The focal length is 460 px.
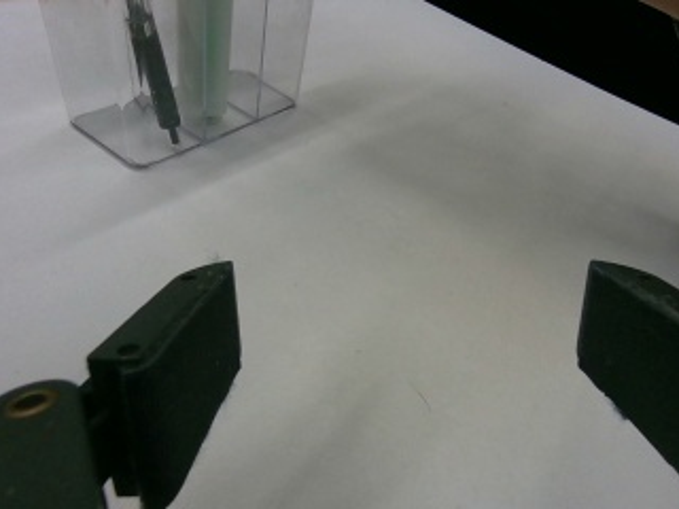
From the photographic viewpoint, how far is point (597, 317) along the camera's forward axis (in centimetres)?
8.8

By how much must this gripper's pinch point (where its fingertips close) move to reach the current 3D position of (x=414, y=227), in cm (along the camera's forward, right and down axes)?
(13.8, 2.3, -2.1)

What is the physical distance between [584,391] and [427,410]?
0.076 meters

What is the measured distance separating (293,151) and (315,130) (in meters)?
0.031

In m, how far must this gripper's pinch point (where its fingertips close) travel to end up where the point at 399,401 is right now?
0.080

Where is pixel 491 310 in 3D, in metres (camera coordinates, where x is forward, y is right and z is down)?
(0.217, 0.073, 0.027)

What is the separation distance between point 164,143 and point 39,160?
5.8cm

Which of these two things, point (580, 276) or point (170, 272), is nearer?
point (170, 272)

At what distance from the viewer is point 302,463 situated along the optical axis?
15.2 cm

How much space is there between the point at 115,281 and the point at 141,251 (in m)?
0.018

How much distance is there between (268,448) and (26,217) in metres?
0.145

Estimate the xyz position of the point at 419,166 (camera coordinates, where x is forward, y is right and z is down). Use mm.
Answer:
(295, 52, -57)

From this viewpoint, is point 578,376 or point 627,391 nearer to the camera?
point 627,391

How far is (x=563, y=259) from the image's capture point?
0.256 meters

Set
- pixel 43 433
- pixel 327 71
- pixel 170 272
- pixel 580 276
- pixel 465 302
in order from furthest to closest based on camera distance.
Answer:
pixel 327 71
pixel 580 276
pixel 465 302
pixel 170 272
pixel 43 433

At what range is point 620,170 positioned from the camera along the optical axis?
35.0 centimetres

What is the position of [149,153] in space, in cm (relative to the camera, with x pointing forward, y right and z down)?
(23.8, -9.5, -5.1)

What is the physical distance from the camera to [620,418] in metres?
0.187

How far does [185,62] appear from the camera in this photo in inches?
8.70

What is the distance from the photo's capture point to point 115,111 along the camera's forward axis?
22.0cm

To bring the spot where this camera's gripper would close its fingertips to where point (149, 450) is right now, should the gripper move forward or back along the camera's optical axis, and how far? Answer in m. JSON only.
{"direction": "back", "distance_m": 0.043}

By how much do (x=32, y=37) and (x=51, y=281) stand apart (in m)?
0.220

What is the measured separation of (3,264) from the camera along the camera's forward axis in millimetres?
185

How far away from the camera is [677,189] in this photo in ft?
1.140

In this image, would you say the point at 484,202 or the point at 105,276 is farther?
the point at 484,202

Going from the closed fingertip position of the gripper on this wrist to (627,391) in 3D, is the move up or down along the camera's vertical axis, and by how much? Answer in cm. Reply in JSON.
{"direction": "down", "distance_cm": 1.9}

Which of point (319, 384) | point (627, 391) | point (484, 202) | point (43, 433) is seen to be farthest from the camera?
point (484, 202)
